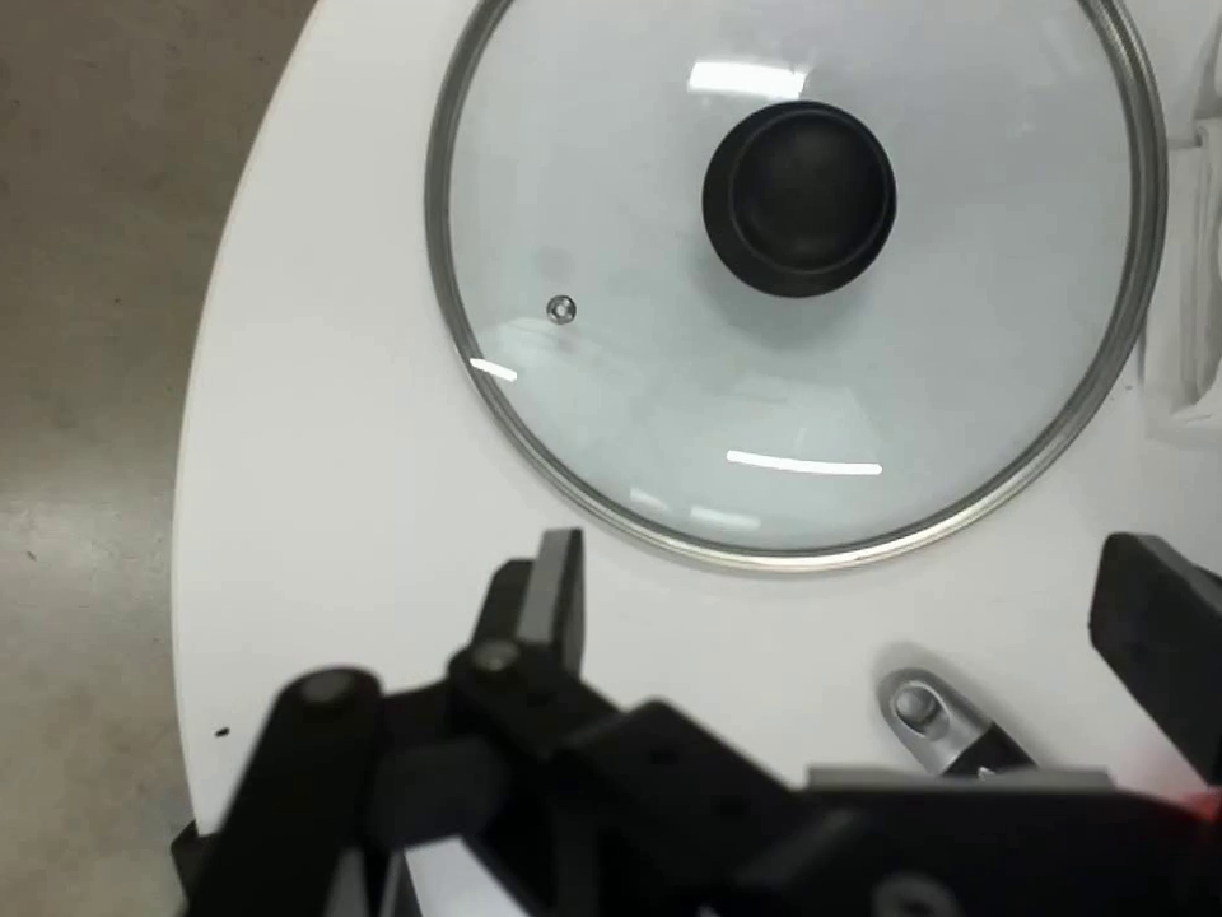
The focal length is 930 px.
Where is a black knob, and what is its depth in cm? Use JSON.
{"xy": [797, 176], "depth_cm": 27.3}
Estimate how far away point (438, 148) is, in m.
0.326
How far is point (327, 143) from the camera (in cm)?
33.1
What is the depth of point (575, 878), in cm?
10.0
